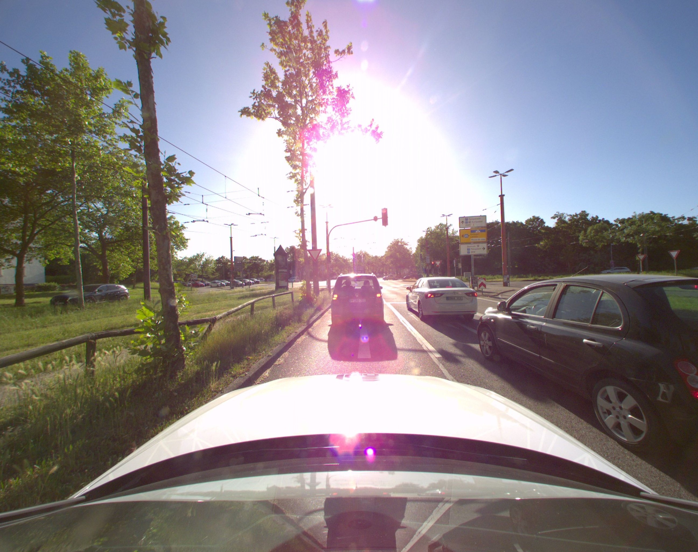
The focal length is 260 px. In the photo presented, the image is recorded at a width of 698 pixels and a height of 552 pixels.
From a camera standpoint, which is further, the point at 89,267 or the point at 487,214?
the point at 89,267

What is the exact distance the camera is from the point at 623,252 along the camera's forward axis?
54943 millimetres

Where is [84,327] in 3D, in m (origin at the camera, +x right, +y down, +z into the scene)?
(-7.99, 1.57, 7.75)

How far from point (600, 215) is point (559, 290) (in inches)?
2986

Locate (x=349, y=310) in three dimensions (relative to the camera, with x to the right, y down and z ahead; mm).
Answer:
(-148, 1088, 8081)

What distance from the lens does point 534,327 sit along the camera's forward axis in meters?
3.45

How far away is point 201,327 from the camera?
4.16m

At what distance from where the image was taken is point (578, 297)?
3183 millimetres

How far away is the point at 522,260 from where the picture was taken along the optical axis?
64.6m

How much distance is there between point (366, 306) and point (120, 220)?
2423 centimetres

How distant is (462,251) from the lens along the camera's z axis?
22.3 metres

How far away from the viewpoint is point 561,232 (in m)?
64.3

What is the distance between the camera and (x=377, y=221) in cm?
1721

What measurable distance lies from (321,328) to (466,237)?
60.5 ft

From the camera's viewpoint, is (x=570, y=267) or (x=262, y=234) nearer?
(x=262, y=234)

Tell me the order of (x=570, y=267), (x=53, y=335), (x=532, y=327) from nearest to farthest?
(x=532, y=327) < (x=53, y=335) < (x=570, y=267)

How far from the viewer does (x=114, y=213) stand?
22377mm

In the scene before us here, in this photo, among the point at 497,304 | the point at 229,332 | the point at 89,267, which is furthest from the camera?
the point at 89,267

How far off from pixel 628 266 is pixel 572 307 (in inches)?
2547

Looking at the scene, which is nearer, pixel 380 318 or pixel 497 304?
pixel 497 304

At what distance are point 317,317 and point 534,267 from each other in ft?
227

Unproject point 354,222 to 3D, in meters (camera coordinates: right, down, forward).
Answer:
(0.06, -3.46, 17.74)

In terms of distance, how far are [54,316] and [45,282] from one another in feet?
155
